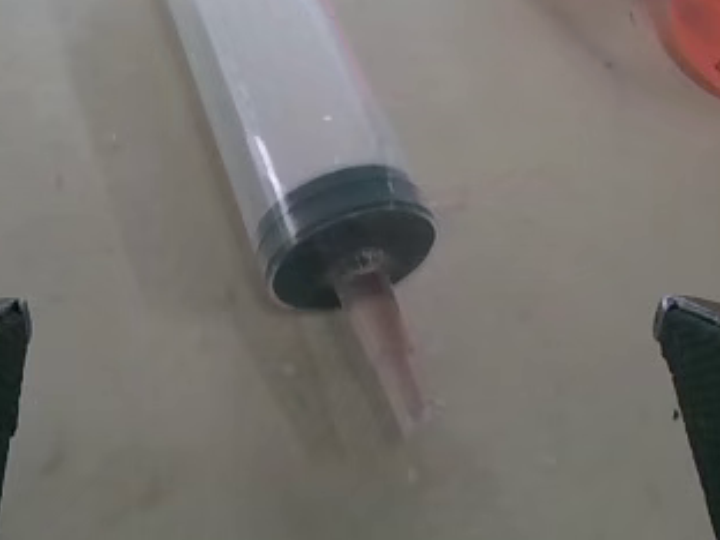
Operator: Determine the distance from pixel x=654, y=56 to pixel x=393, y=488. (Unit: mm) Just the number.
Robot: 156
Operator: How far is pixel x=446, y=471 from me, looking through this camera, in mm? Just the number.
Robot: 166
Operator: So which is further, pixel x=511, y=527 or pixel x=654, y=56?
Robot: pixel x=654, y=56
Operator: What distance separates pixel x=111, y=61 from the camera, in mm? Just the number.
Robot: 213
